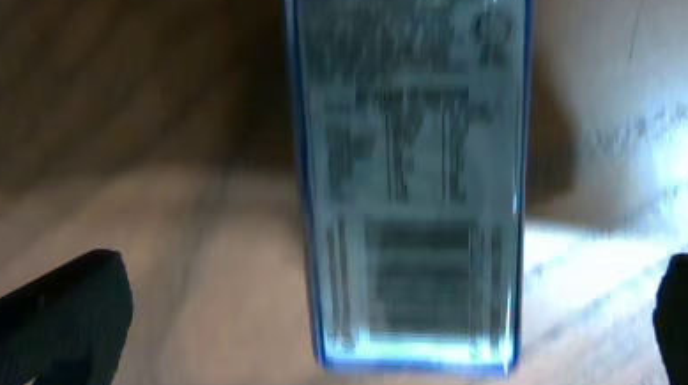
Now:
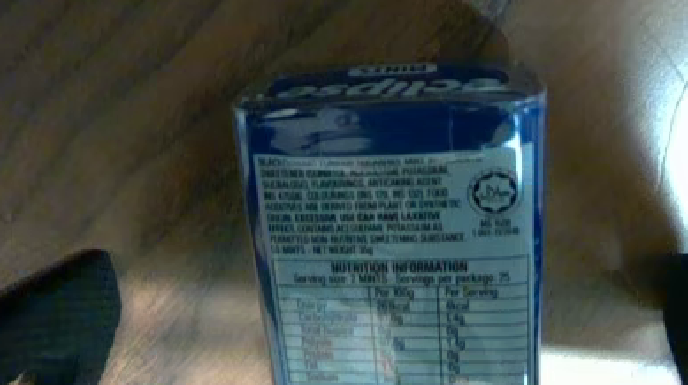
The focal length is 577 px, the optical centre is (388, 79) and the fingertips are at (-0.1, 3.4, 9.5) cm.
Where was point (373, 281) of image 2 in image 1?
[390, 107]
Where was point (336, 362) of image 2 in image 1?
[356, 181]
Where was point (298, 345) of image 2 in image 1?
[324, 165]
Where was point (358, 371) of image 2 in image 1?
[373, 189]
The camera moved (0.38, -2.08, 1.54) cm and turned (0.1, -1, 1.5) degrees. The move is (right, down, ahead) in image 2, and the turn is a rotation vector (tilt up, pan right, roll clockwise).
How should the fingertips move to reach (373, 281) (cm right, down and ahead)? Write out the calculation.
Match in image 1: (390, 107)
Lens distortion: small
Corrected for the turn = (390, 107) rotated by (-0.1, 1, -1.5) degrees = (401, 108)
Disparity in y = 108 - 281 = -173 px
Pixels from centre = 108 - 79 = 29 px
Depth = (focal length * move down - pixels from centre * move ahead) / disparity = (577 * (-2.08) - 29 * 1.54) / (-173) = (-1200.16 - 44.66) / (-173) = -1244.82 / (-173) = 7.2 cm
Right of the camera = (x - centre x) * depth / focal length = (373 - 388) * 7.2 / 577 = -0.2 cm
Down from the camera = (y - centre y) * depth / focal length = (281 - 79) * 7.2 / 577 = 2.5 cm
Offset = (right, down, depth) - fingertips = (-0.2, 2.5, 7.2) - (-0.1, 3.4, 9.5) = (-0.1, -0.9, -2.3) cm
Between the fingers? maybe
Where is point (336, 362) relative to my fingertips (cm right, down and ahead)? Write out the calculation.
Match in image 1: (356, 181)
Lens distortion: small
Corrected for the turn = (356, 181) rotated by (-0.1, 1, -1.5) degrees = (369, 183)
Disparity in y = 183 - 362 = -179 px
Pixels from centre = 183 - 79 = 104 px
Depth = (focal length * move down - pixels from centre * move ahead) / disparity = (577 * (-2.08) - 104 * 1.54) / (-179) = (-1200.16 - 160.16) / (-179) = -1360.32 / (-179) = 7.6 cm
Right of the camera = (x - centre x) * depth / focal length = (336 - 388) * 7.6 / 577 = -0.7 cm
Down from the camera = (y - centre y) * depth / focal length = (362 - 79) * 7.6 / 577 = 3.7 cm
Offset = (right, down, depth) - fingertips = (-0.7, 3.7, 7.6) - (-0.1, 3.4, 9.5) = (-0.6, 0.3, -1.9) cm
Between the fingers? yes
